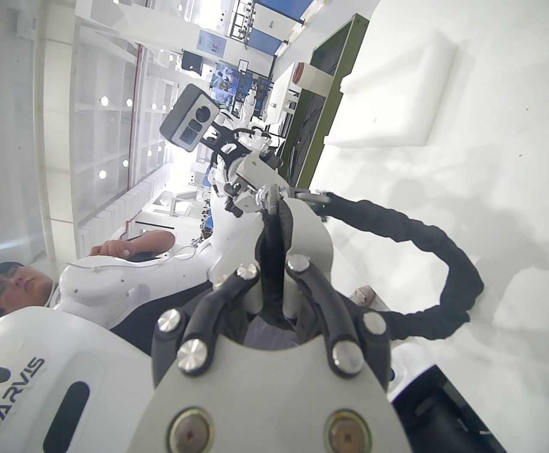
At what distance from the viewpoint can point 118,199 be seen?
5635 mm

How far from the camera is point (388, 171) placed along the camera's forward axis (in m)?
0.370

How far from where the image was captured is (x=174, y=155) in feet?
21.511

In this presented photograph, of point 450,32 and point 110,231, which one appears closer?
point 450,32

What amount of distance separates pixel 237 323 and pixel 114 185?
7.241m

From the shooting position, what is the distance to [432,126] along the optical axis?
30.1 centimetres

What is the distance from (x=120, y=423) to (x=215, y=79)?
5895 millimetres

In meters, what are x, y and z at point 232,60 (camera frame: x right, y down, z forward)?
(-0.953, -3.687, 4.628)

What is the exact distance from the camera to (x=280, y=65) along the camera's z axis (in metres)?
4.875

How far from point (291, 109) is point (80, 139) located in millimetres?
4741

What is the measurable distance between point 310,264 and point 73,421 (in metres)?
0.291

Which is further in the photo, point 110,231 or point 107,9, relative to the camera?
point 110,231

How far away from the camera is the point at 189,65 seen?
469.8 cm

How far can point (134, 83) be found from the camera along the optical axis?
5458mm

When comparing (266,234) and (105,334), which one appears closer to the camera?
(266,234)

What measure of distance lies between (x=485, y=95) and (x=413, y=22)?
25.4 cm

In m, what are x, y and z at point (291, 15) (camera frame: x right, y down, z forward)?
(0.341, -3.911, 3.719)

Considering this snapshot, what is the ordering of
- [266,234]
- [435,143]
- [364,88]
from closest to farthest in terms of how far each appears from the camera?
[266,234] < [435,143] < [364,88]

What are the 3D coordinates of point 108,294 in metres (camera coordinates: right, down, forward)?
(-0.304, 0.140, 0.365)

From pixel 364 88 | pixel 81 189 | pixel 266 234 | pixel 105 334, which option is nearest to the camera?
pixel 266 234

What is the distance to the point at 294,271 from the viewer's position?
0.083 metres

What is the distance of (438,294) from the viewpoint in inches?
10.08

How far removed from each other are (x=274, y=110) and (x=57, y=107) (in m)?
4.173
